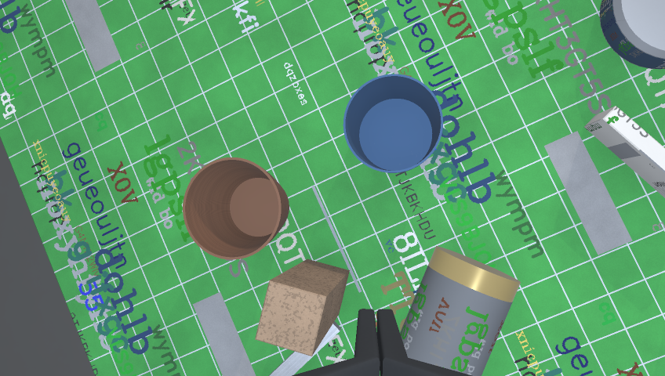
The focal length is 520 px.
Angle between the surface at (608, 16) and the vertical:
0°
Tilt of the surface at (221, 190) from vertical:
10°
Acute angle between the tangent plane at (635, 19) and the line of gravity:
90°
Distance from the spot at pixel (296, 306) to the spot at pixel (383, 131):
6.8 inches
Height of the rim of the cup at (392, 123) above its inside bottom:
2.5 inches
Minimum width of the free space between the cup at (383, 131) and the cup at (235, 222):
2.3 inches
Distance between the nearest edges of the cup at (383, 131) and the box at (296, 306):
3.2 inches
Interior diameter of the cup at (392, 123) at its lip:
2.6 inches
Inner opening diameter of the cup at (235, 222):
2.7 inches
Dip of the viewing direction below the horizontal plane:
81°
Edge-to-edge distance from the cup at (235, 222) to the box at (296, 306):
0.9 inches
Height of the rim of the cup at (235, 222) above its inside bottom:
2.5 inches
